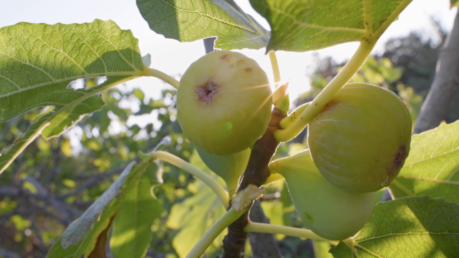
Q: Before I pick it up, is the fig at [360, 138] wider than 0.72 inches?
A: Yep.
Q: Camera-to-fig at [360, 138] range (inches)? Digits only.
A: 8.1
